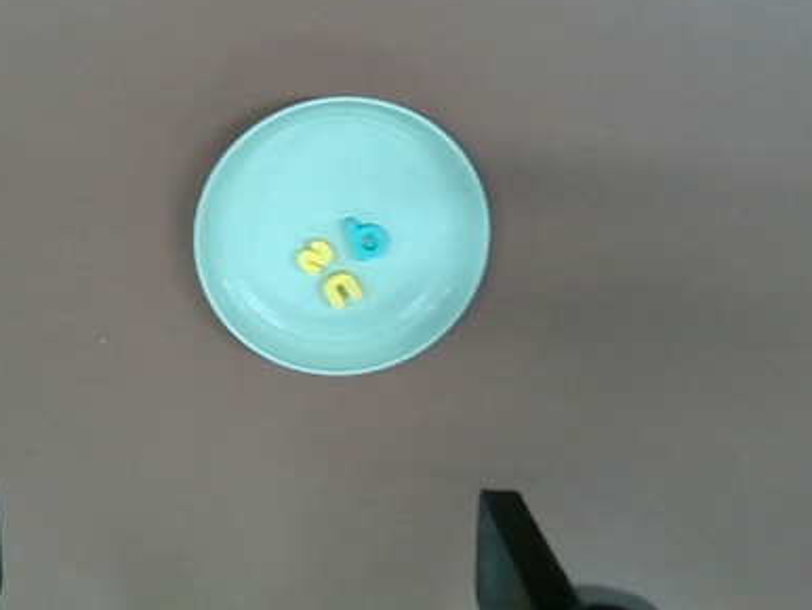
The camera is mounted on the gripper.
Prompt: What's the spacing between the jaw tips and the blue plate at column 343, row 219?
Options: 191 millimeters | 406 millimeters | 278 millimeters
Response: 406 millimeters

